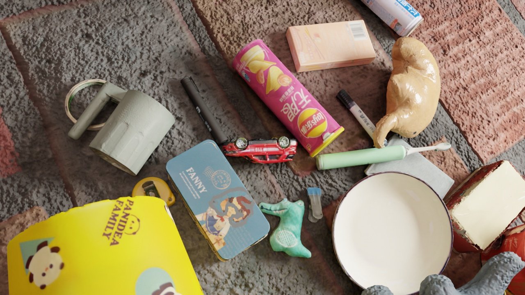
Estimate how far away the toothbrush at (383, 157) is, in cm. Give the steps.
Edges: (316, 163), (450, 144)
Physical size across the view ≈ 22.6 cm
Size in pixels = √((450 − 316)² + (163 − 144)²) = 135 px
Focal length ≈ 380 px
Distance = focal length × physical size ÷ size in pixels = 380 × 22.6 ÷ 135 = 63.6 cm
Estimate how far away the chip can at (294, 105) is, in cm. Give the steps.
Edges: (240, 50), (328, 145)
Physical size across the view ≈ 21.8 cm
Size in pixels = √((328 − 240)² + (145 − 50)²) = 129 px
Distance = focal length × physical size ÷ size in pixels = 380 × 21.8 ÷ 129 = 64.2 cm
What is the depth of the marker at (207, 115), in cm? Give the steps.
Edges: (184, 77), (223, 143)
Physical size across the view ≈ 12.8 cm
Size in pixels = √((223 − 184)² + (143 − 77)²) = 77 px
Distance = focal length × physical size ÷ size in pixels = 380 × 12.8 ÷ 77 = 63.2 cm
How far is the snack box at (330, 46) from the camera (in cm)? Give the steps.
Edges: (290, 49), (370, 40)
Physical size across the view ≈ 15.3 cm
Size in pixels = √((370 − 290)² + (49 − 40)²) = 81 px
Distance = focal length × physical size ÷ size in pixels = 380 × 15.3 ÷ 81 = 71.8 cm
